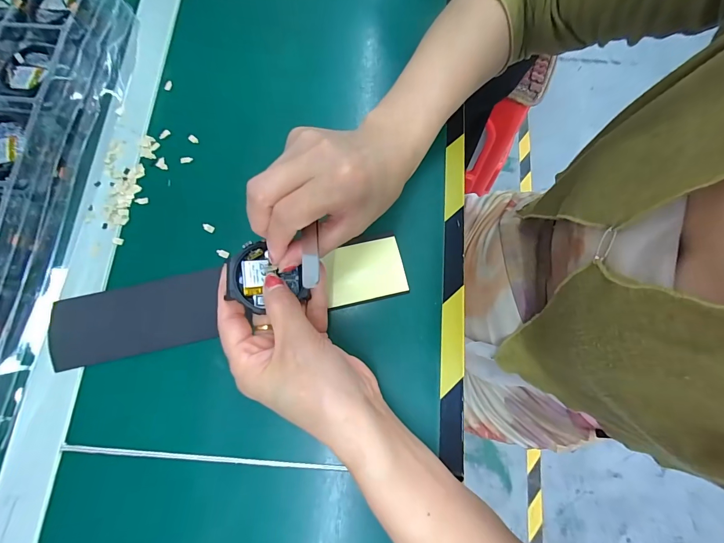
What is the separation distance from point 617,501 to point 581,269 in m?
1.087

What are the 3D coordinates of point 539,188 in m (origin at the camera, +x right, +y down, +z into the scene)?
(0.605, -0.284, 1.142)

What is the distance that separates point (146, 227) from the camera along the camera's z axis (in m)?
0.295

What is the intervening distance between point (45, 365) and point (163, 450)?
118 mm

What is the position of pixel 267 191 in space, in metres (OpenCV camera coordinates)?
(-0.053, -0.045, 0.188)

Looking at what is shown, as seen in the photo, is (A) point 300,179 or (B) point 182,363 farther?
(B) point 182,363

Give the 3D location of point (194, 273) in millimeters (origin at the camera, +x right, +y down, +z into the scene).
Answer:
(-143, 1, 284)

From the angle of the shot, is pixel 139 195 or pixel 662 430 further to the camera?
pixel 139 195

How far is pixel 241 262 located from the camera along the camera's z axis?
21.7 centimetres

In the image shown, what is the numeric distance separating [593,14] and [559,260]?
19.1cm

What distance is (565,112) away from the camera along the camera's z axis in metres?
1.054

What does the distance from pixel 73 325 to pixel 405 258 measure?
10.90 inches

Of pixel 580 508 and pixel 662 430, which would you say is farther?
pixel 580 508

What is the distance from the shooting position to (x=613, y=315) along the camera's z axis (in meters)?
0.201

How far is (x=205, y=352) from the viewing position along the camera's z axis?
0.881 feet

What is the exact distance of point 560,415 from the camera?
375 millimetres

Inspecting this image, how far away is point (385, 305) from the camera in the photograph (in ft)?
0.926

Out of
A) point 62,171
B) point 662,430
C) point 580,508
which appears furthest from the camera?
point 580,508

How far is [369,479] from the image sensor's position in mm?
181

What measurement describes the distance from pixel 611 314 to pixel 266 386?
209mm

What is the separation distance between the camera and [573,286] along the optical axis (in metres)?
0.239

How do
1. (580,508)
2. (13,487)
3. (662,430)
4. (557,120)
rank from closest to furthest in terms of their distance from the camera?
(662,430)
(13,487)
(580,508)
(557,120)

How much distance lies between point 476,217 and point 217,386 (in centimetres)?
38.3
